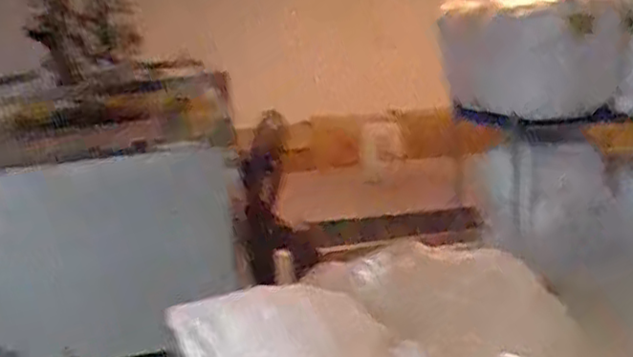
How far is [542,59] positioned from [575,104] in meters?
0.129

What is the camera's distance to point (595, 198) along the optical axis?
1713mm

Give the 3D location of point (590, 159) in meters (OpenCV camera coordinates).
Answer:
(0.661, -0.046, 1.670)

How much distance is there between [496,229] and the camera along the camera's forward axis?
67.15 inches

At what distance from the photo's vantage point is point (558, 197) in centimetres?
168.9

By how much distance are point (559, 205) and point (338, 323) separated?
993 millimetres

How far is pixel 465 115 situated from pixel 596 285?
559mm

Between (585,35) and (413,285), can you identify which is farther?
(585,35)

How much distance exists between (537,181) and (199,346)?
106.3 centimetres

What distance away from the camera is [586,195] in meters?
1.706

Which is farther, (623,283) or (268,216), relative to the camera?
(268,216)

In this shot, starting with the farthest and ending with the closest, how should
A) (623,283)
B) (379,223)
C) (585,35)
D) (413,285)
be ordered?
(379,223)
(623,283)
(585,35)
(413,285)

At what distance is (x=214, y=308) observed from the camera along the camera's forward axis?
0.912 meters

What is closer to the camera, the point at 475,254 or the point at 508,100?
the point at 475,254

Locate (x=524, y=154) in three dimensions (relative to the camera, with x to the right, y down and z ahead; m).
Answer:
(0.501, -0.058, 1.671)

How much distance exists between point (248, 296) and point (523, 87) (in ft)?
3.357

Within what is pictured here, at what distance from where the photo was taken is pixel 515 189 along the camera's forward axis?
1691mm

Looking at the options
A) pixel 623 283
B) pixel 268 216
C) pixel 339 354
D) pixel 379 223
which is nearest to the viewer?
pixel 339 354

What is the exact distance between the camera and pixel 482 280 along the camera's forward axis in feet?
3.148

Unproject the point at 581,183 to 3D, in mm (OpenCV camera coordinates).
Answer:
(647, 12, 1690)

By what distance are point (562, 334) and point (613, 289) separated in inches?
38.23

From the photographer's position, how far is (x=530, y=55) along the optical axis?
63.75 inches

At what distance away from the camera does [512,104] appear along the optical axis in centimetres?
176.4
